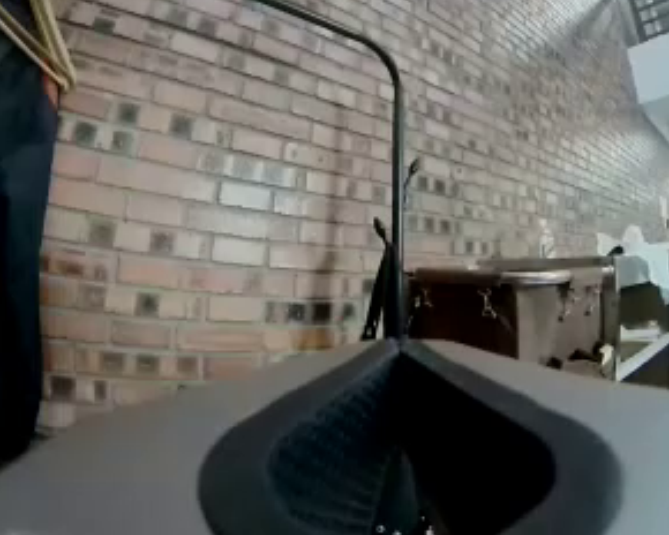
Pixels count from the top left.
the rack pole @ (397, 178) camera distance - 68.1 centimetres
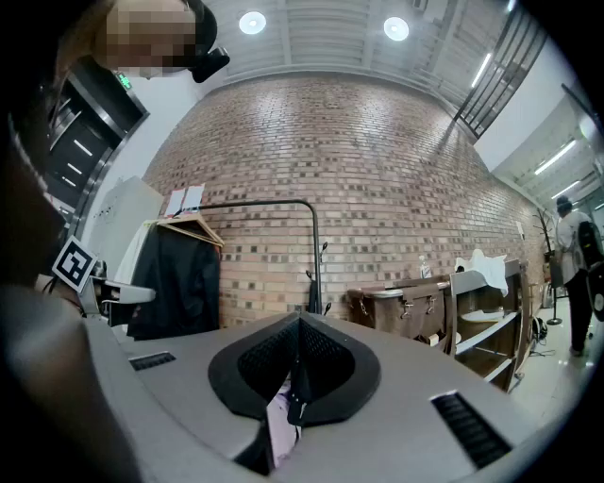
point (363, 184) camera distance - 106.7 centimetres
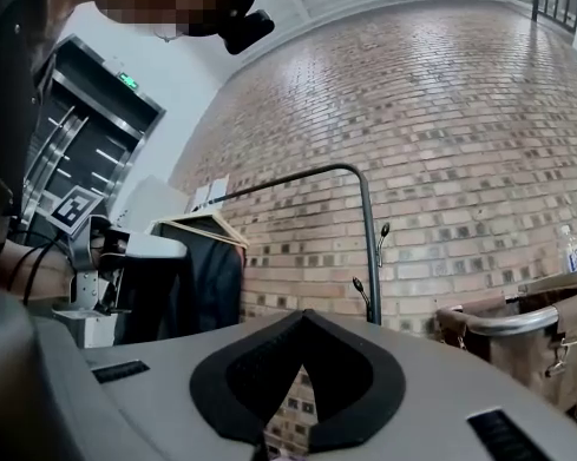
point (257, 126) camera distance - 145.0 centimetres
